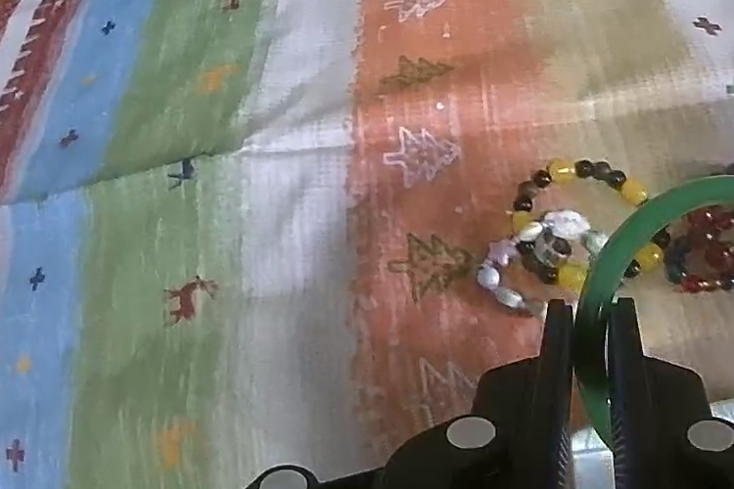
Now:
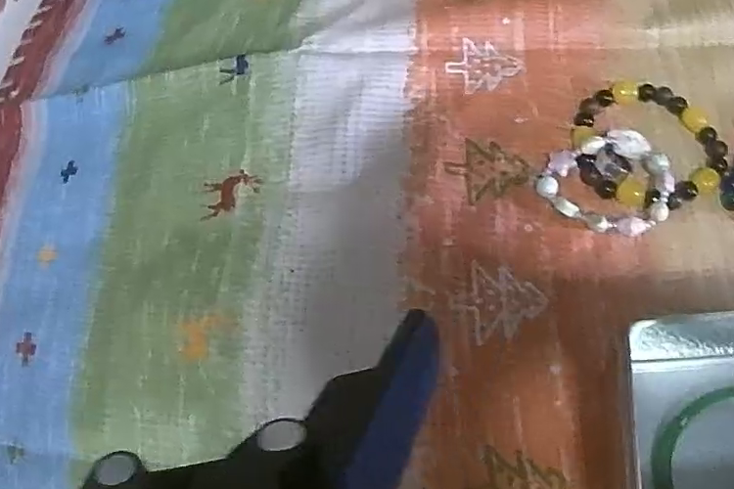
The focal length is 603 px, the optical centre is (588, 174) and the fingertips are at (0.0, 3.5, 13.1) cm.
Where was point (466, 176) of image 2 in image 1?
[409, 273]
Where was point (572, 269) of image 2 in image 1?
[518, 360]
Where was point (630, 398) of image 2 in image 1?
[575, 485]
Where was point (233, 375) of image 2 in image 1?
[207, 482]
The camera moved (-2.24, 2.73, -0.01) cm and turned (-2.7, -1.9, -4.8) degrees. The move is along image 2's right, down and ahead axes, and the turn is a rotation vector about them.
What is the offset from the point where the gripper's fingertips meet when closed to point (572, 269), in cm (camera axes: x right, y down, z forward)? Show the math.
Same point in image 1: (518, 360)
Lens distortion: too large to triangulate
Depth ≈ 27.2 cm
Right of the camera = (x − centre x) × depth / focal length = (572 − 588) × 27.2 / 603 = -0.7 cm
Down from the camera = (y − centre y) × depth / focal length = (269 − 174) × 27.2 / 603 = 4.3 cm
From the fingertips = (right, down, depth) − fingertips = (-0.7, 4.3, 27.2) − (0.0, 3.5, 13.1) = (-0.7, 0.8, 14.1) cm
Would closing now pinch that exact spot? no
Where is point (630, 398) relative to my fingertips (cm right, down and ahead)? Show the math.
Same point in image 1: (575, 485)
Lens distortion: too large to triangulate
Depth ≈ 18.4 cm
Right of the camera ≈ 1.4 cm
Down from the camera ≈ 7.2 cm
From the fingertips = (right, down, depth) − fingertips = (1.4, 7.2, 18.4) − (0.0, 3.5, 13.1) = (1.4, 3.7, 5.3) cm
Would closing now pinch that exact spot? no
